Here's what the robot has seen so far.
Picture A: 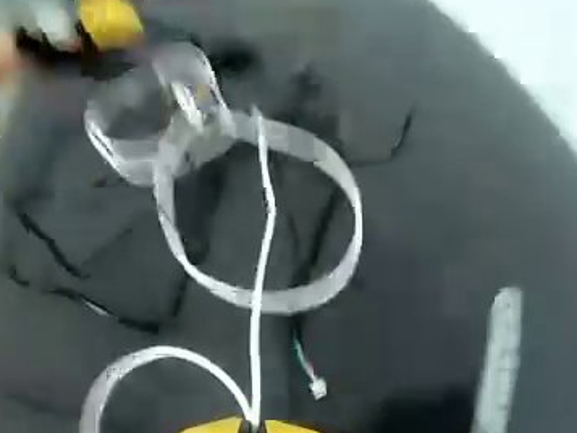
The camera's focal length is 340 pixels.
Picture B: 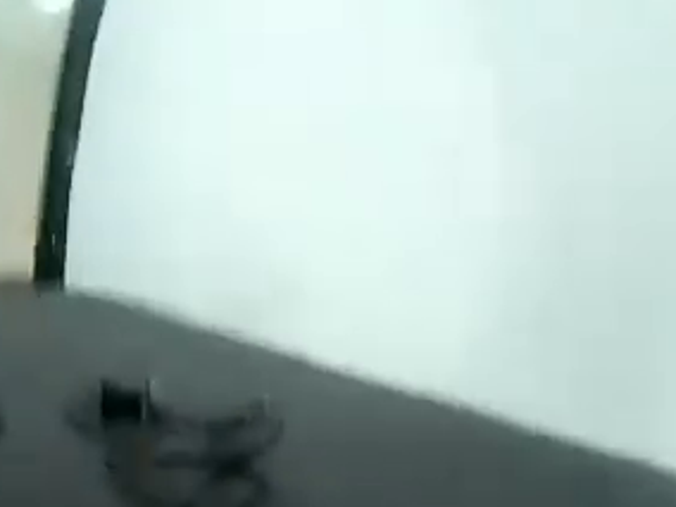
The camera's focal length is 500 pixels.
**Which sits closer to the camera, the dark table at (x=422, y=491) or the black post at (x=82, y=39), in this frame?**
dark table

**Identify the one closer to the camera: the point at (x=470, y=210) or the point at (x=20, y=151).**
point at (x=470, y=210)

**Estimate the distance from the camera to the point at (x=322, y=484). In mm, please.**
324

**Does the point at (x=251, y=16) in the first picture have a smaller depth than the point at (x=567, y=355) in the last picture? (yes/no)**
yes

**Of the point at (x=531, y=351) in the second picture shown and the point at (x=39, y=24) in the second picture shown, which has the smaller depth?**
point at (x=531, y=351) in the second picture shown

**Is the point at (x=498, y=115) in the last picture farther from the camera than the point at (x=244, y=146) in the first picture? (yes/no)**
yes

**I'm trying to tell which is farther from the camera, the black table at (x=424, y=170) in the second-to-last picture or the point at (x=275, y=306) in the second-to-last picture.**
black table at (x=424, y=170) in the second-to-last picture

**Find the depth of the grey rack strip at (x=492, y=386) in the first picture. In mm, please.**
180

